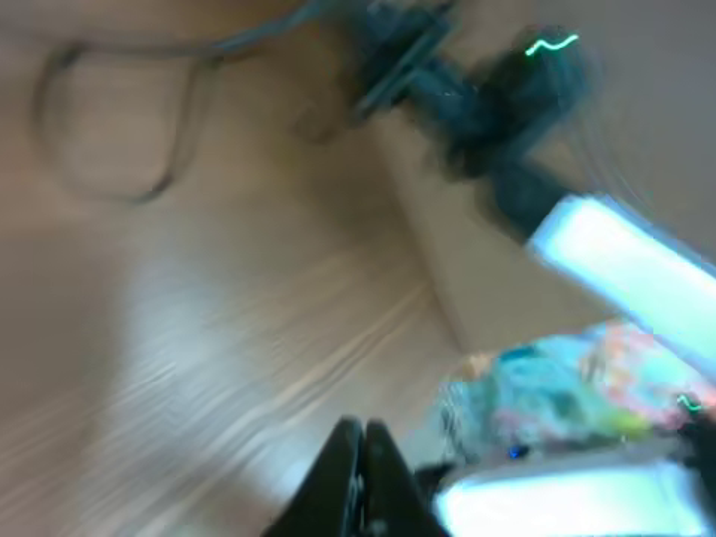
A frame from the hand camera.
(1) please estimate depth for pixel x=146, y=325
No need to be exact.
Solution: 42 cm
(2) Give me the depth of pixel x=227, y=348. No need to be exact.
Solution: 49 cm
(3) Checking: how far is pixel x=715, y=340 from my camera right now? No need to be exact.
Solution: 31 cm
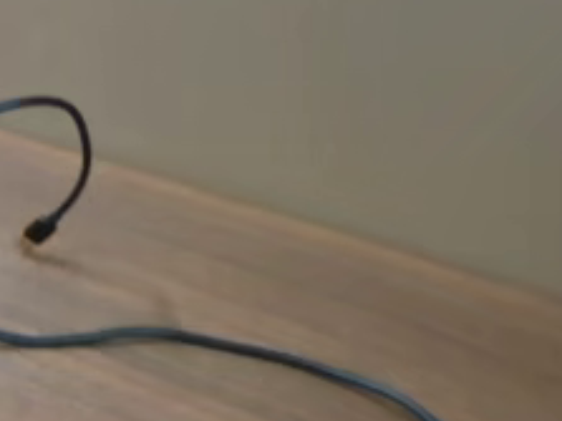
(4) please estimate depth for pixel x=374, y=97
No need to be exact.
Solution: 61 cm
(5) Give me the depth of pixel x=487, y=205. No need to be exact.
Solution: 61 cm
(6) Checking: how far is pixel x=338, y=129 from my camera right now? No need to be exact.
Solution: 63 cm
